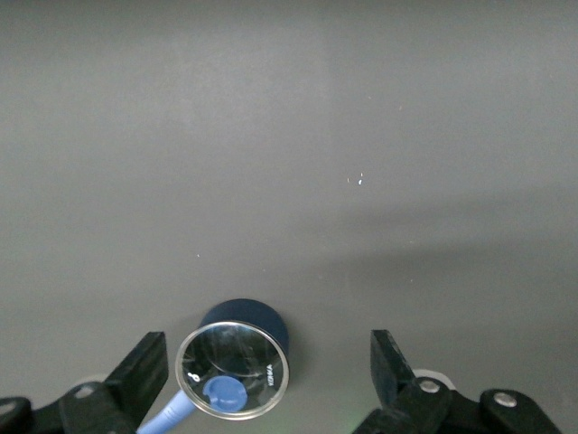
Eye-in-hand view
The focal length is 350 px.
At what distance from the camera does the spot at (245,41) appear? Looks like 19.3 inches.
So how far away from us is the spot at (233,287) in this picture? Looks like 23.1 inches.
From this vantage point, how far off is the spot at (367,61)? Roughly 19.3 inches.
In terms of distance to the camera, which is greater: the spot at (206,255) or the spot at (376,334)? The spot at (206,255) lies farther out.
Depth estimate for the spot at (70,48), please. Somewhere near 19.9 inches.
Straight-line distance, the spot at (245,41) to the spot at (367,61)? About 6.9 inches apart.
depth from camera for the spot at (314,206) About 21.5 inches.
